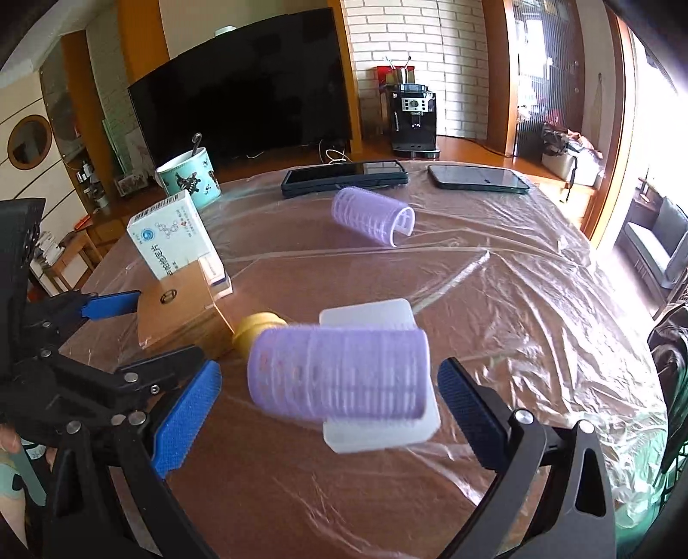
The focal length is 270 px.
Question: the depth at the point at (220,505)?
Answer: It's roughly 100mm from the lens.

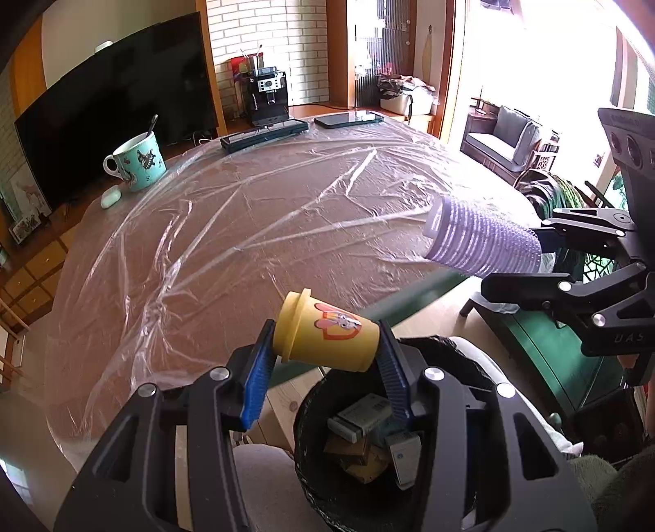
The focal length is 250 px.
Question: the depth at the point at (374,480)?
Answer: It's roughly 288mm from the lens.

